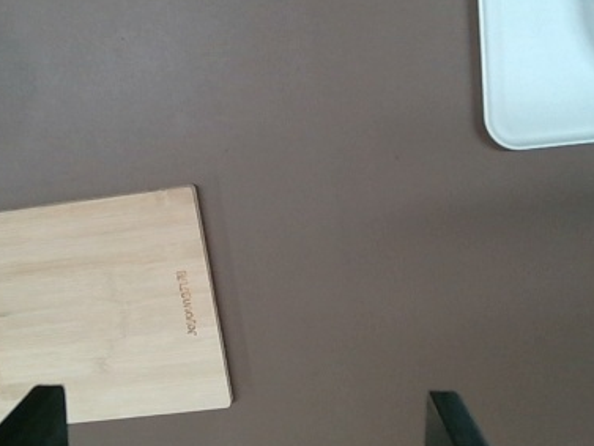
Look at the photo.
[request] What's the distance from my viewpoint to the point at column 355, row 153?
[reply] around 598 millimetres
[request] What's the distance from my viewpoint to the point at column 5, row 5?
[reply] around 573 millimetres
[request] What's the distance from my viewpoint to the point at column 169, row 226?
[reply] around 607 millimetres
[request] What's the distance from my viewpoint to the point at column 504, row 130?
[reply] around 585 millimetres
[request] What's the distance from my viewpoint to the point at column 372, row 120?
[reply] around 590 millimetres
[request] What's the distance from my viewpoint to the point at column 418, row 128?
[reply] around 591 millimetres
